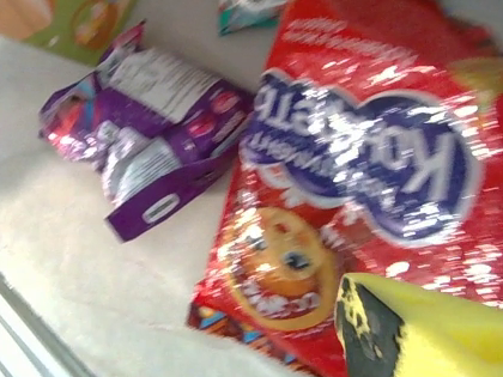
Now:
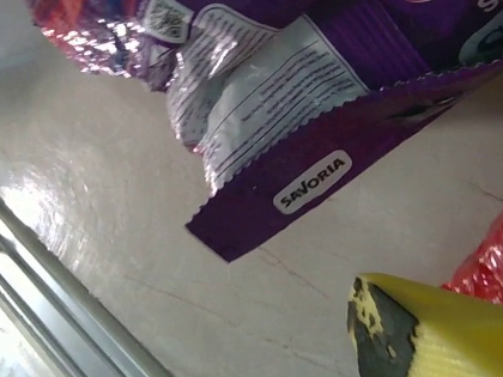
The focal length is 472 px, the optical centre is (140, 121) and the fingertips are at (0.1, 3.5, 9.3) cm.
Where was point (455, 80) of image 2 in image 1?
[211, 163]
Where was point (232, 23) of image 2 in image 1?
[133, 135]
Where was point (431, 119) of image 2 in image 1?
[205, 186]
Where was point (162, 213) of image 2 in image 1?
[91, 251]
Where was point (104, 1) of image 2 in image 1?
[83, 124]
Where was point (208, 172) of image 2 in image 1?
[118, 202]
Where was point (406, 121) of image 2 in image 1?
[196, 184]
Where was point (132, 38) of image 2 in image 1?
[92, 140]
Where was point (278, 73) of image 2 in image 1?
[150, 160]
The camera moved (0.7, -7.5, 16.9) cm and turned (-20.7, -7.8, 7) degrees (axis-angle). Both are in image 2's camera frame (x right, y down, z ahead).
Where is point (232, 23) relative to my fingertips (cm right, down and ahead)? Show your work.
Same point in image 1: (133, 135)
Lens distortion: small
Corrected for the turn = (133, 135) rotated by (20.7, 7.8, -7) degrees = (190, -45)
Shift in y = -45 - 23 = -68 px
Pixels from centre = -45 - 121 = -166 px
Depth = (focal length · move down - pixels from centre · move ahead) / shift = (472 · (-7.5) - (-166) · 16.9) / (-68) = (-3540 - (-2805.4)) / (-68) = -734.6 / (-68) = 10.8 cm
Right of the camera = (x - centre x) · depth / focal length = (232 - 140) · 10.8 / 472 = 2.1 cm
Down from the camera = (y - centre y) · depth / focal length = (23 - 121) · 10.8 / 472 = -2.2 cm
Offset = (right, down, depth) - fingertips = (2.1, -2.2, 10.8) - (0.1, 3.5, 9.3) = (2.0, -5.7, 1.5) cm
Is that point where the fingertips would close? no
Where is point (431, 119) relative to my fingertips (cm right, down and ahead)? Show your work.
Same point in image 1: (205, 186)
Lens distortion: small
Corrected for the turn = (205, 186) rotated by (20.7, 7.8, -7) degrees = (272, 0)
Shift in x = 272 - 431 = -159 px
Pixels from centre = 272 - 140 = 132 px
Depth = (focal length · move right - pixels from centre · move ahead) / shift = (472 · 0.7 - 132 · 16.9) / (-159) = (330.4 - 2230.8) / (-159) = -1900.4 / (-159) = 12.0 cm
Right of the camera = (x - centre x) · depth / focal length = (431 - 140) · 12.0 / 472 = 7.4 cm
Down from the camera = (y - centre y) · depth / focal length = (119 - 121) · 12.0 / 472 = -0.1 cm
Offset = (right, down, depth) - fingertips = (7.4, -0.1, 12.0) - (0.1, 3.5, 9.3) = (7.3, -3.6, 2.7) cm
Is that point where the fingertips would close? no
